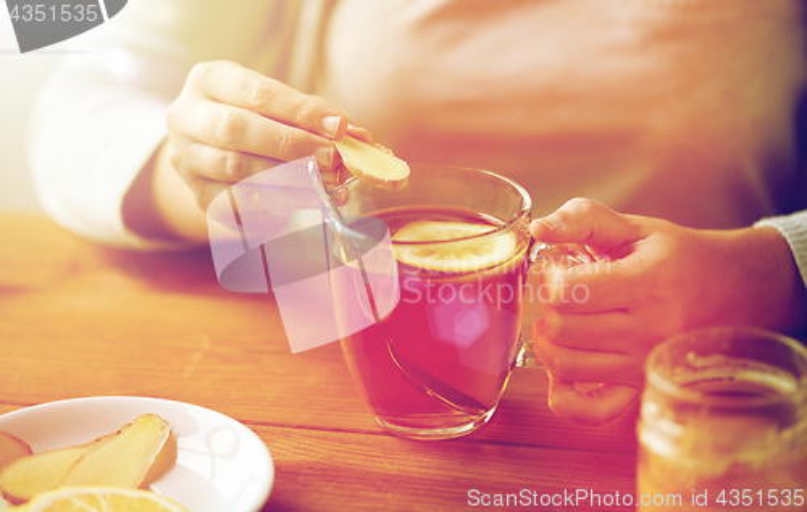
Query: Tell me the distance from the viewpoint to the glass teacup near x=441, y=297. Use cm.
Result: Close to 40 centimetres.
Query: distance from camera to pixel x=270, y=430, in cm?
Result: Looks like 44 centimetres.
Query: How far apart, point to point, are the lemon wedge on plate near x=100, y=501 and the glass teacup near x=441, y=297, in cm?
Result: Looks like 15 centimetres.
